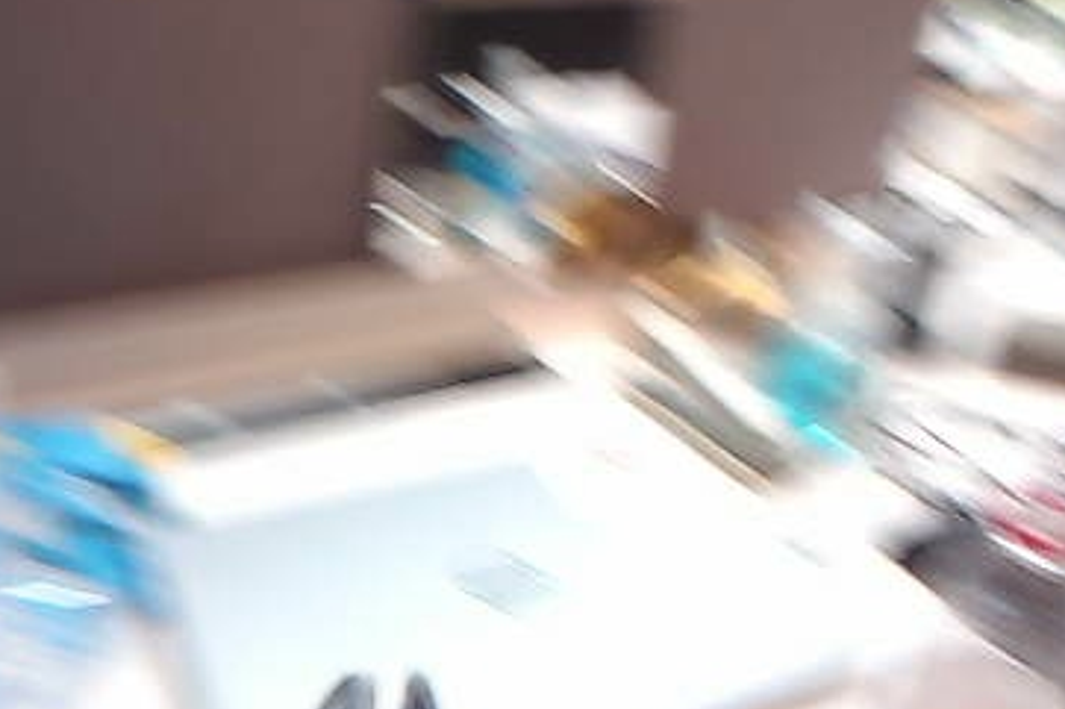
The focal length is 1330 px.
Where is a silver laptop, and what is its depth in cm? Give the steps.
Pixel: (583, 645)
Edges: (195, 698), (820, 565)
Size in pixels = sqrt((820 - 195)^2 + (698 - 565)^2) = 639 px
Physical size: about 33.6 cm
Distance from the camera = focal length * physical size / size in pixels = 1330 * 33.6 / 639 = 69.9 cm
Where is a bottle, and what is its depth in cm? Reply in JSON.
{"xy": [1013, 663], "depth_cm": 44.6}
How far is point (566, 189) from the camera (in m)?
1.04
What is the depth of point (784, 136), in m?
1.14
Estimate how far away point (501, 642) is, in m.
0.65
